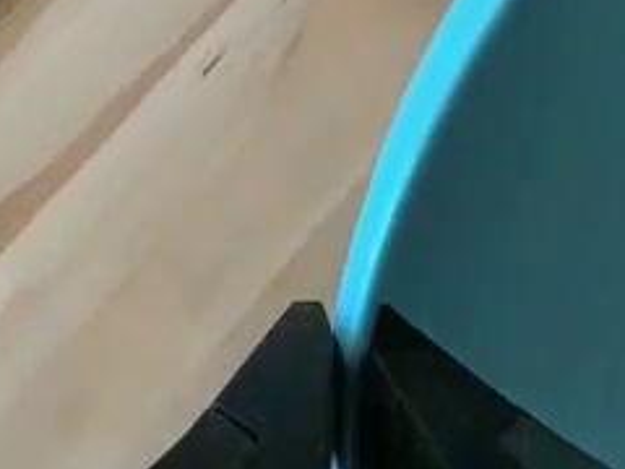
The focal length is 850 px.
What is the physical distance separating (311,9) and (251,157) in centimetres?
6.8

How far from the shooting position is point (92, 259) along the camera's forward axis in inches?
12.62

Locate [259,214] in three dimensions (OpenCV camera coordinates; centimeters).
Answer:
(-2.1, -0.8, 32.2)

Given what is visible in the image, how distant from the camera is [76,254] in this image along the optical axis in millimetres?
322

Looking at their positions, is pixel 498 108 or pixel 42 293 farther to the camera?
pixel 42 293

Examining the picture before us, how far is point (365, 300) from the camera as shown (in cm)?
9.7

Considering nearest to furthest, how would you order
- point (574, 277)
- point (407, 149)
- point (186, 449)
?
point (186, 449), point (407, 149), point (574, 277)

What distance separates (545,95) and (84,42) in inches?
10.83

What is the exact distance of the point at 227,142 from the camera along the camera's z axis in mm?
329

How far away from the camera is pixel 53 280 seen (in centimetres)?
31.9

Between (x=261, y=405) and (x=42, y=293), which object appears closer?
(x=261, y=405)

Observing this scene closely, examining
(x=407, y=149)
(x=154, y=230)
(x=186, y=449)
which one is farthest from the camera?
(x=154, y=230)

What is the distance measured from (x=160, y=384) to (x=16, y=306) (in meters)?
0.064

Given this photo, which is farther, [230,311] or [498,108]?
[230,311]

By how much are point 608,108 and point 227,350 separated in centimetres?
22.0

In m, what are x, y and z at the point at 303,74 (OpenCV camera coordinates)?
(-0.004, -0.064, 0.334)

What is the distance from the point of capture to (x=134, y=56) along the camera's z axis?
34.0cm

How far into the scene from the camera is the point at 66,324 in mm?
315

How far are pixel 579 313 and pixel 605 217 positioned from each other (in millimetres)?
14

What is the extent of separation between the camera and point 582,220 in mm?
115

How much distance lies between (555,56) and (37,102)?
27.6 centimetres

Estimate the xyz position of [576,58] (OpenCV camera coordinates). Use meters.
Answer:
(0.032, -0.022, 0.105)

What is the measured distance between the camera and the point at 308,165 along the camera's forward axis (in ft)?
1.067
